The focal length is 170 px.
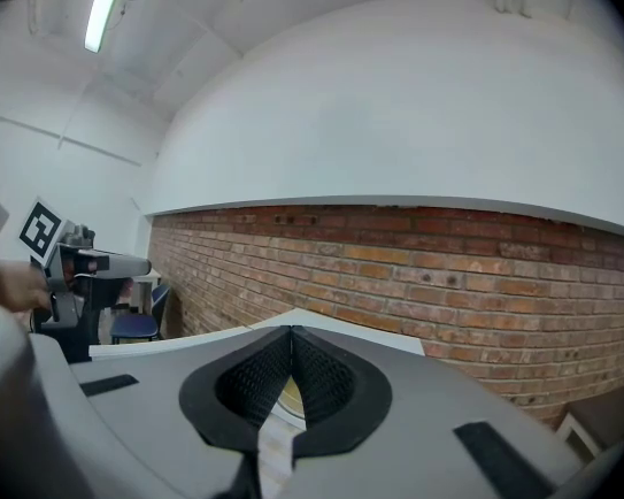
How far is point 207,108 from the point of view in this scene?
45.72 inches

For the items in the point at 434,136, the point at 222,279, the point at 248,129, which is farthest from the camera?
the point at 222,279

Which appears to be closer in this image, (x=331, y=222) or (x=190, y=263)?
(x=331, y=222)

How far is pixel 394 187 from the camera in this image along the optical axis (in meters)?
0.475

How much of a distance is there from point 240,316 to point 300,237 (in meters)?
0.552

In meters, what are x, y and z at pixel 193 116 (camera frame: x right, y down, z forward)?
(-1.249, -1.418, 1.306)

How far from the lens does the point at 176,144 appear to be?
4.596 ft

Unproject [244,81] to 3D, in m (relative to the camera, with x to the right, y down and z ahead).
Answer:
(-0.508, -1.320, 0.946)

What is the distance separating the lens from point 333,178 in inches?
22.16

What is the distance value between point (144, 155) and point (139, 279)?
5.813ft

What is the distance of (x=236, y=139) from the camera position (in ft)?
2.779

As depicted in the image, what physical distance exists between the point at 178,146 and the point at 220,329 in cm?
183.1

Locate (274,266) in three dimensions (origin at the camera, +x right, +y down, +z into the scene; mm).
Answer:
(-179, 80, 807)

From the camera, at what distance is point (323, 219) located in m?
0.717

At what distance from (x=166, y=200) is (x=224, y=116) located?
951 millimetres

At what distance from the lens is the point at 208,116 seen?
1.107m

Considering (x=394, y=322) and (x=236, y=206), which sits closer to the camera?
(x=394, y=322)

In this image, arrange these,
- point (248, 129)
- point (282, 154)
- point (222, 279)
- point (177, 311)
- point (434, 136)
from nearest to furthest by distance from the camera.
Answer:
point (434, 136) < point (282, 154) < point (248, 129) < point (222, 279) < point (177, 311)

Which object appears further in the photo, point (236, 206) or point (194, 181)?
point (194, 181)

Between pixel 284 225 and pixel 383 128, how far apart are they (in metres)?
0.573

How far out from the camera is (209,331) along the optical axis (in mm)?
993

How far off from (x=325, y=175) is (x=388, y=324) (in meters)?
0.568

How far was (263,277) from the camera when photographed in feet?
2.717
